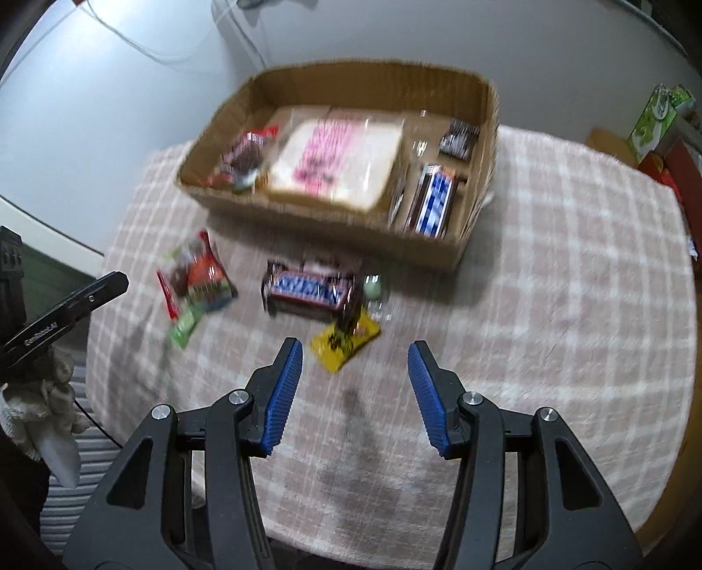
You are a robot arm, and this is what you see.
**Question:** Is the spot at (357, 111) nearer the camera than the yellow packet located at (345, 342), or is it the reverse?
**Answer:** yellow packet located at (345, 342)

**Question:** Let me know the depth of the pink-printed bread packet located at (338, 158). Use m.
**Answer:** 0.185

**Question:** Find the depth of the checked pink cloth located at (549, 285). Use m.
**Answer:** 0.162

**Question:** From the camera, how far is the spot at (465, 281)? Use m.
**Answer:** 0.179

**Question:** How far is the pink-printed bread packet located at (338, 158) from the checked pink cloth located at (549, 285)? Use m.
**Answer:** 0.183

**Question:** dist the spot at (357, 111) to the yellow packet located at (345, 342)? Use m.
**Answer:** 0.232

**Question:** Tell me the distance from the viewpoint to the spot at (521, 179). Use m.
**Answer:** 0.191

